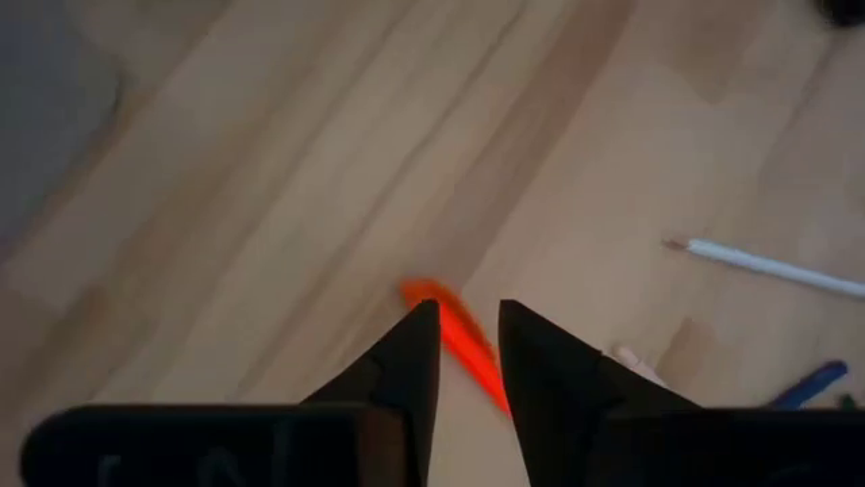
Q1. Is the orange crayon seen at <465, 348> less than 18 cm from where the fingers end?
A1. Yes

